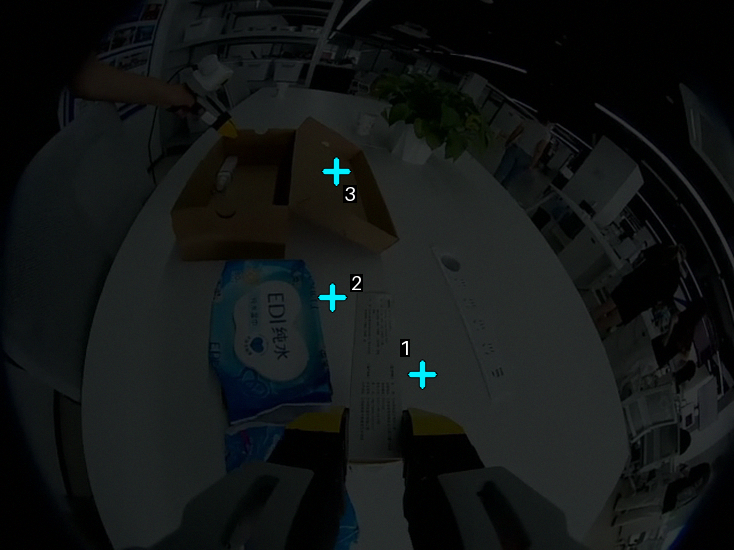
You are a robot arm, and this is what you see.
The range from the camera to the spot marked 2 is 0.310m.
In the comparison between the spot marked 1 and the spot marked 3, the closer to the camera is the spot marked 1.
